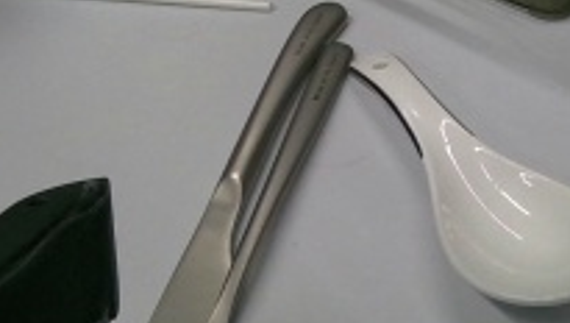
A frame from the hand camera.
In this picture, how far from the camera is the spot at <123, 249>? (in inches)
roughly 8.0 in
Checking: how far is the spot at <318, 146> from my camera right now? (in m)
roughly 0.214 m
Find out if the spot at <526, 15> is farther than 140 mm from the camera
yes
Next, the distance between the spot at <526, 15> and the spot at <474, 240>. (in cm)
roughly 11.6 cm
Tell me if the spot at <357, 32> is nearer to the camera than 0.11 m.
no
